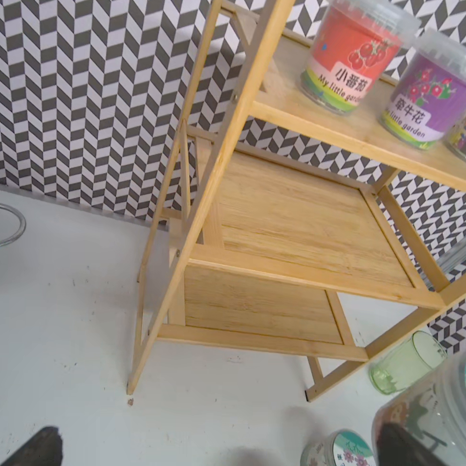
The gripper-frame vertical offset from the gripper line to the jar at (365, 28) comes out to 11.4 cm up.
Only counting the approach direction, the jar at (365, 28) is forward of the fingertip plane by 18.5 cm.
In this image, the jar at (365, 28) sits on the gripper's right.
